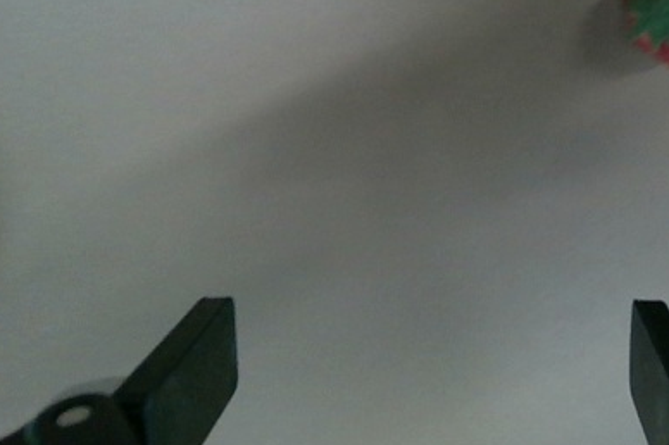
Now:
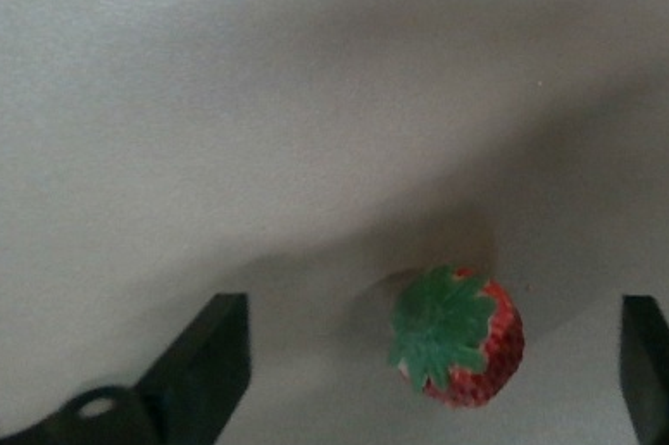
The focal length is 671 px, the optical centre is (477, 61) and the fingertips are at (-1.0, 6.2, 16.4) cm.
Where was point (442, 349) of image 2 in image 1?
out of view
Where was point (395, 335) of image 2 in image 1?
[639, 16]
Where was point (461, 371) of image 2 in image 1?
out of view
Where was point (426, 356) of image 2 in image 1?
[664, 24]
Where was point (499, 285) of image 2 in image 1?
out of view
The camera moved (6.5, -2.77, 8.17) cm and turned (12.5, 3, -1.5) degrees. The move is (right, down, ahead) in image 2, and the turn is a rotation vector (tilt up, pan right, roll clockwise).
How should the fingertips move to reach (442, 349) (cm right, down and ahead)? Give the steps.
Same point in image 1: out of view, so can't triangulate
Depth by eye ≈ 15.4 cm
Right of the camera = (x - centre x) × depth / focal length = (442 - 477) × 15.4 / 671 = -0.8 cm
Down from the camera = (y - centre y) × depth / focal length = (349 - 61) × 15.4 / 671 = 6.6 cm
From the fingertips = (right, down, depth) - fingertips = (-0.8, 6.6, 15.4) - (-1.0, 6.2, 16.4) = (0.2, 0.4, -1.0) cm
Between the fingers? yes
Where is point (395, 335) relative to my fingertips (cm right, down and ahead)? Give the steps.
Same point in image 1: (639, 16)
Lens distortion: small
Without the rotation = (639, 16) rotated by (-12.5, -3, 1.5) degrees = (603, 167)
Disparity in x = 603 - 395 = 208 px
Pixels from centre = 603 - 477 = 126 px
Depth = (focal length × move right - pixels from centre × move ahead) / disparity = (671 × 6.5 - 126 × 8.17) / 208 = (4361.5 - 1029.42) / 208 = 3332.08 / 208 = 16.0 cm
Right of the camera = (x - centre x) × depth / focal length = (395 - 477) × 16.0 / 671 = -2.0 cm
Down from the camera = (y - centre y) × depth / focal length = (335 - 61) × 16.0 / 671 = 6.5 cm
From the fingertips = (right, down, depth) - fingertips = (-2.0, 6.5, 16.0) - (-1.0, 6.2, 16.4) = (-1.0, 0.3, -0.4) cm
Between the fingers? yes
